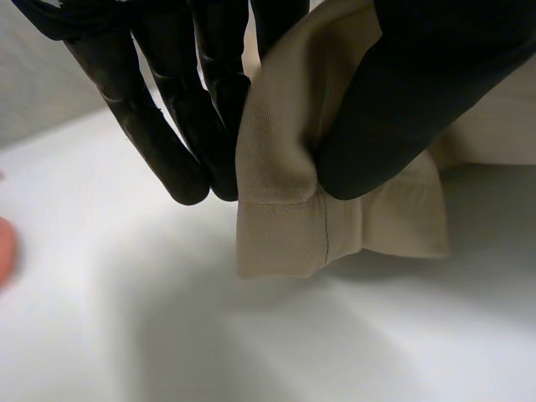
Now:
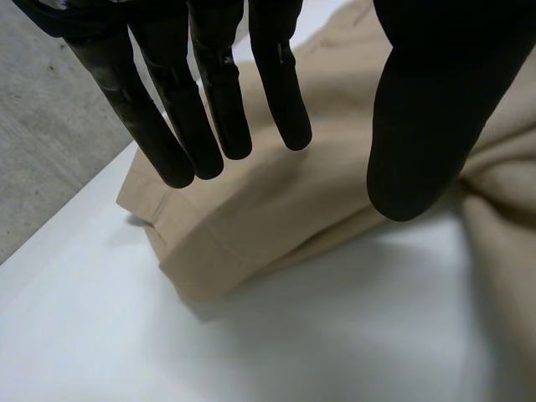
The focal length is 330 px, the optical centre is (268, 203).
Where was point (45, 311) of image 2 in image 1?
[72, 169]
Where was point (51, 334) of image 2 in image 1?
[72, 181]
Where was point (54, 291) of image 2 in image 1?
[81, 159]
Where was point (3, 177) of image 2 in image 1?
[72, 68]
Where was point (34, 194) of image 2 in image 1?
[89, 90]
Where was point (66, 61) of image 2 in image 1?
out of view
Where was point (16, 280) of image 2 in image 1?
[56, 145]
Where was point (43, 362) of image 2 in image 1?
[63, 193]
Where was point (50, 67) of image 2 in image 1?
out of view
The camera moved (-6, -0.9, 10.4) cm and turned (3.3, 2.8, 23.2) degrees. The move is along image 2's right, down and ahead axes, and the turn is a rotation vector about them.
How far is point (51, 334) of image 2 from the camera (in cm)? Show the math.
Same point in image 1: (72, 181)
Lens distortion: small
With the camera's turn undone = (72, 181) rotated by (-3.3, -2.8, -23.2) degrees = (60, 284)
Disparity in y = 284 - 334 = -50 px
Pixels from centre = 284 - 203 = 81 px
Depth = (focal length × move down - pixels from centre × move ahead) / disparity = (330 × (-0.9) - 81 × 10.4) / (-50) = (-297 - 842.4) / (-50) = -1139.4 / (-50) = 22.8 cm
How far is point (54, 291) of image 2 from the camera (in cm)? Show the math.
Same point in image 1: (81, 159)
Lens distortion: small
With the camera's turn undone = (81, 159) rotated by (-3.3, -2.8, -23.2) degrees = (61, 259)
Disparity in y = 259 - 291 = -32 px
Pixels from centre = 259 - 203 = 56 px
Depth = (focal length × move down - pixels from centre × move ahead) / disparity = (330 × (-0.9) - 56 × 10.4) / (-32) = (-297 - 582.4) / (-32) = -879.4 / (-32) = 27.5 cm
